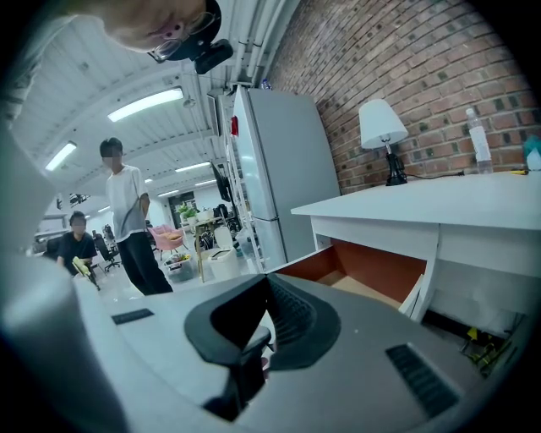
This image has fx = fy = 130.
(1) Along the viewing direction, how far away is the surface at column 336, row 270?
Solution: 37.4 cm
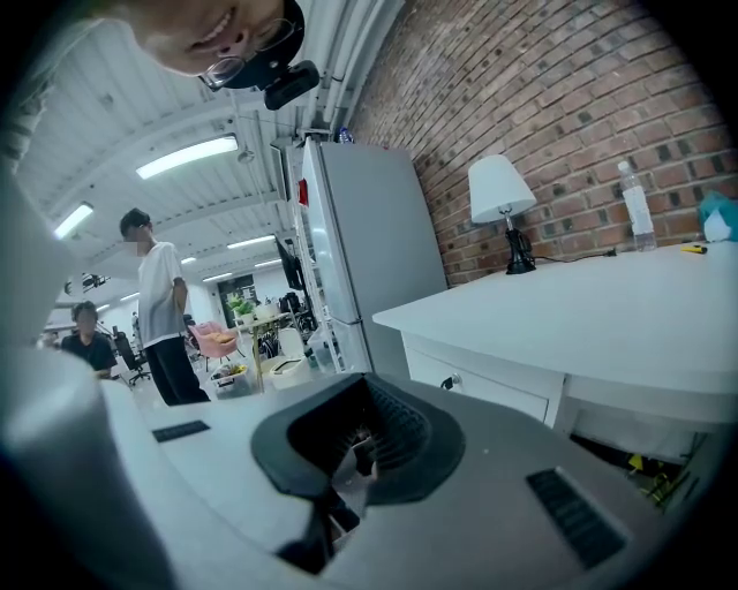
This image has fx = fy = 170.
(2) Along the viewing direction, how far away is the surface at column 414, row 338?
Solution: 35.4 cm
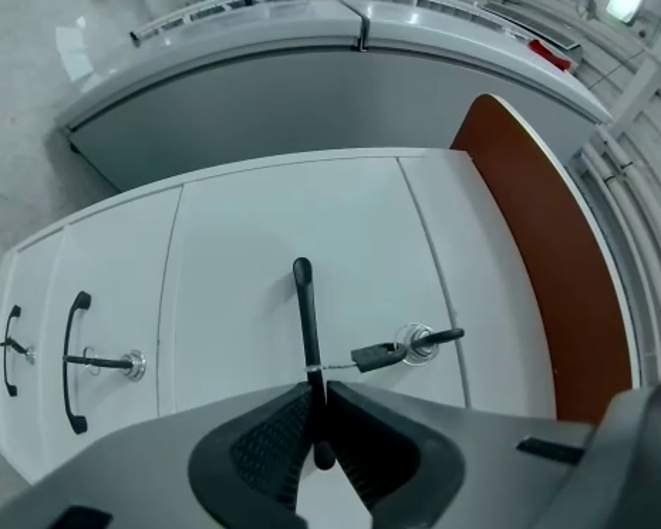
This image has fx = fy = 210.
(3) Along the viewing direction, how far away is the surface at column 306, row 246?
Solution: 13.9 cm
